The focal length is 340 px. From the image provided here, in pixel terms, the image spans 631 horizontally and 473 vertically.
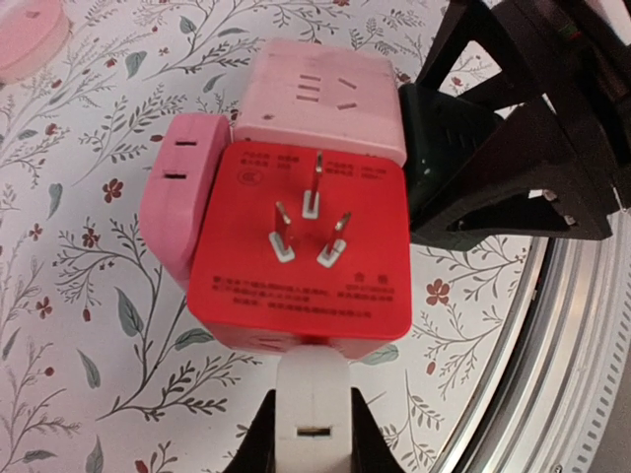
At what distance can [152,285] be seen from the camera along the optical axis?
186mm

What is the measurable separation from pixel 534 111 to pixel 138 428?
235 millimetres

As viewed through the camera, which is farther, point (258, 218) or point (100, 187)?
point (100, 187)

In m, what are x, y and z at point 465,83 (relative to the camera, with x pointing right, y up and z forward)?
(0.145, 0.140, 0.274)

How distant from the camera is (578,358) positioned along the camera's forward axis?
20.4 cm

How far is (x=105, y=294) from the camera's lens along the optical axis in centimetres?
17.9

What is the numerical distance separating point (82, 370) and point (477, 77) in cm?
40.4

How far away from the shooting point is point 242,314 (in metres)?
0.081

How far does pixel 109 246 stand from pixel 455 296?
22.9 cm

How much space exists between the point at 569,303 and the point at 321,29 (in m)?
0.322

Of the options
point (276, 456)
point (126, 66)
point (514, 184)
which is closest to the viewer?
point (276, 456)

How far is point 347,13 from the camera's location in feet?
0.926

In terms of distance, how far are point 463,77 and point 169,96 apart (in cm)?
26.2

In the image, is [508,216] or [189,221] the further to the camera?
[508,216]

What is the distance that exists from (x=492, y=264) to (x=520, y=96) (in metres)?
0.128

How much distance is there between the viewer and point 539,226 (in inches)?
4.03

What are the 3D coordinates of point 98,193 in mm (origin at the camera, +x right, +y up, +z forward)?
(-147, 26, 197)

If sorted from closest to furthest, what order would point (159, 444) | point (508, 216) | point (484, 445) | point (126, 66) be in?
1. point (508, 216)
2. point (159, 444)
3. point (484, 445)
4. point (126, 66)

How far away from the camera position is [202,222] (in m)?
0.093

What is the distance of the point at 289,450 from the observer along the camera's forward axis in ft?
0.200

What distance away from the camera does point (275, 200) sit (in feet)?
0.317

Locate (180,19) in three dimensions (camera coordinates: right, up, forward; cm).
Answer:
(-12.3, 19.9, 25.6)

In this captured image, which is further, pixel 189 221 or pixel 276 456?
pixel 189 221
